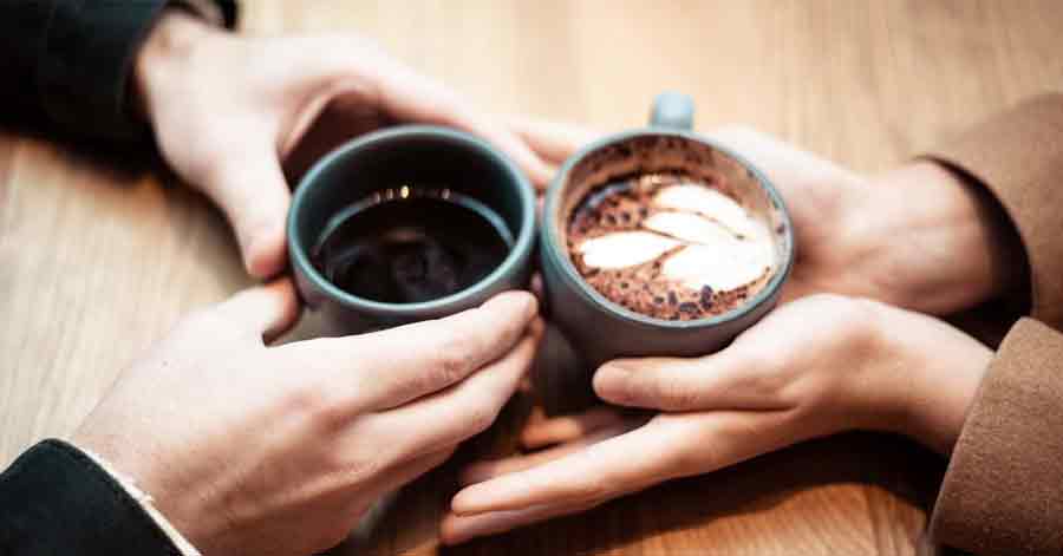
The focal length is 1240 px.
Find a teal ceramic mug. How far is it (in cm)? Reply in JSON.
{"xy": [646, 157], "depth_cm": 45.9}
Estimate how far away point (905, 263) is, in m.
0.50
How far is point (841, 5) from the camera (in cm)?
60.3
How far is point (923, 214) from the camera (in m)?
0.50
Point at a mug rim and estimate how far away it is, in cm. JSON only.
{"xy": [395, 135], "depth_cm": 44.1}
